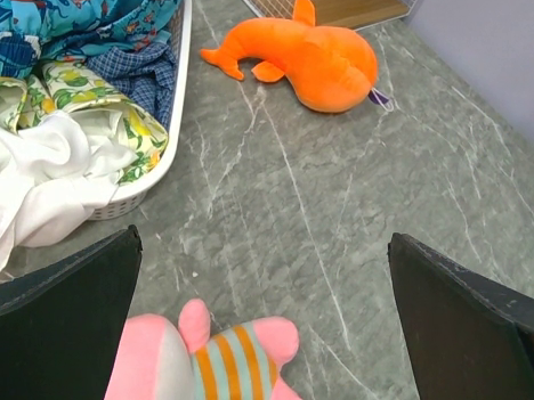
After mirroring the image top-to-bottom, on which side of the gripper, right or left, would the pink toy sit?
Answer: Left.
Taking max over x of the image's centre point and the pink toy, which would be picked, the object or the centre?
Answer: The centre.
